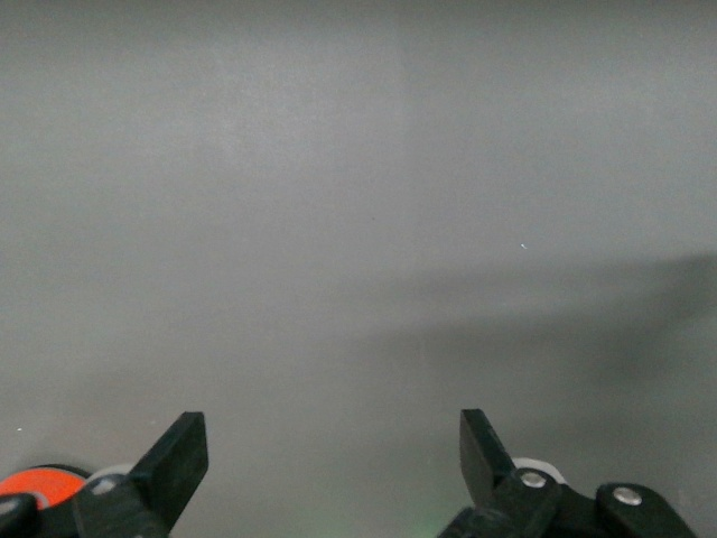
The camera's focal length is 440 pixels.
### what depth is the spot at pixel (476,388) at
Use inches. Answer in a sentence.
From where the picture was taken, the spot at pixel (476,388) is about 23.1 inches away.

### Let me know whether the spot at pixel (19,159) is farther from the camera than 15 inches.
Yes

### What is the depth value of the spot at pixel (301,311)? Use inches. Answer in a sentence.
From where the picture was taken, the spot at pixel (301,311) is about 22.0 inches away.

